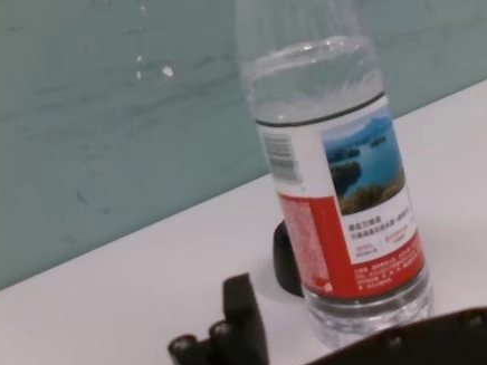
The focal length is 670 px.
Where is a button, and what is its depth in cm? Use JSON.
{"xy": [282, 252], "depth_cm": 40.9}
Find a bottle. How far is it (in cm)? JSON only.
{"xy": [332, 147], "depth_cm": 29.3}
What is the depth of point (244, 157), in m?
0.626
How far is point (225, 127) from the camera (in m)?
0.613
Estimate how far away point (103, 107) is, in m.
0.560
